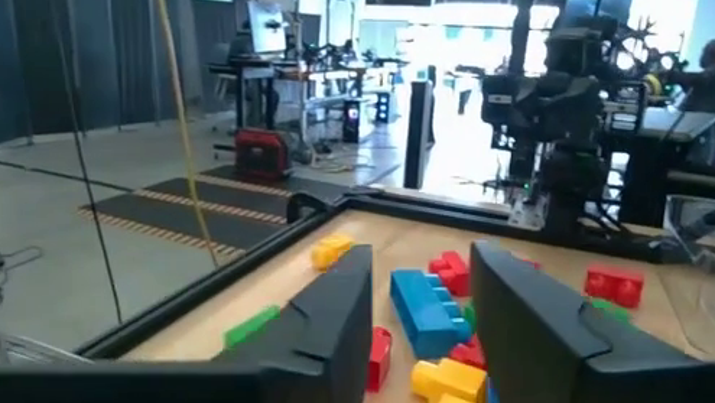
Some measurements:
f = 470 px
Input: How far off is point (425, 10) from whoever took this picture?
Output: Estimated at 15 ft.
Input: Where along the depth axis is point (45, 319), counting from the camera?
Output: I'd estimate 7 ft.
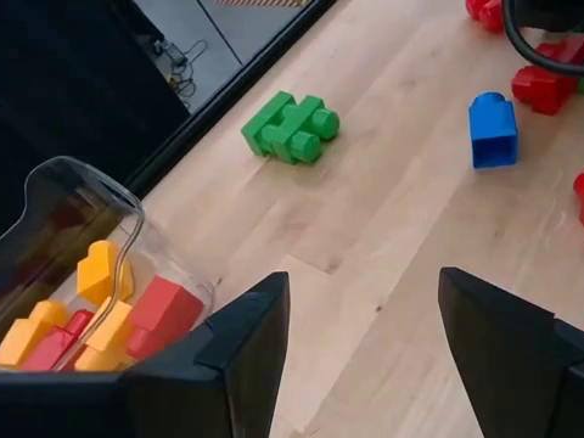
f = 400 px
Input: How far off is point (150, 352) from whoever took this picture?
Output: Estimated at 1 ft.
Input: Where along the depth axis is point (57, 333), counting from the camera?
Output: I'd estimate 1 ft.
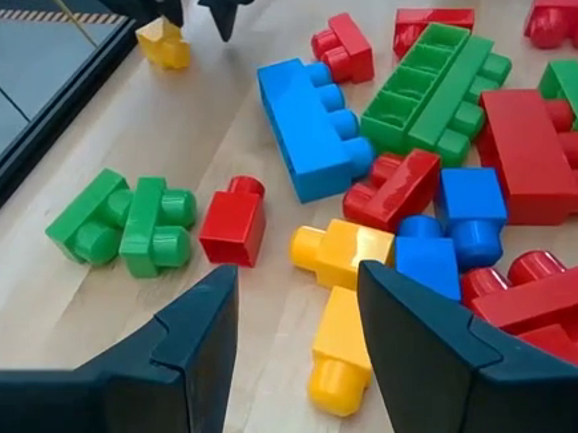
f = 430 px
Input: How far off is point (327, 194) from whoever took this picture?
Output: Estimated at 1 ft.
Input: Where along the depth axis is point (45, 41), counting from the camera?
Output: I'd estimate 7 ft.
